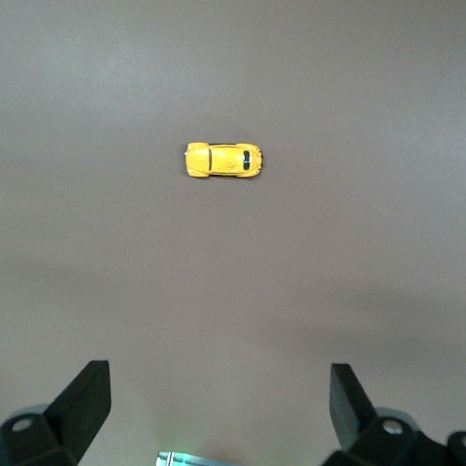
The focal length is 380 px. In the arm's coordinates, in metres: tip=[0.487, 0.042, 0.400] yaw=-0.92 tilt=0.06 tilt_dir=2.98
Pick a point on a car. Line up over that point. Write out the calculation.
Car: pixel (240, 159)
Where the gripper would land: (249, 232)
Gap right in the image ~ -0.009 m
Gap up in the image ~ 0.105 m
Image right, in the arm's axes = (cos(yaw), sin(yaw)) = (cos(-0.92), sin(-0.92)) = (0.606, -0.796)
Image up, in the arm's axes = (-sin(yaw), cos(yaw)) = (0.796, 0.606)
Move = gap right * image right + gap up * image up = -0.009 * (0.606, -0.796) + 0.105 * (0.796, 0.606) = (0.078, 0.071) m
Target = tip + move = (0.487, 0.042) + (0.078, 0.071) = (0.565, 0.113) m
Length of the move = sqrt(0.078**2 + 0.071**2) = 0.105 m
Lined up before the move (within 0.02 m)? 0.105 >= 0.02, so no
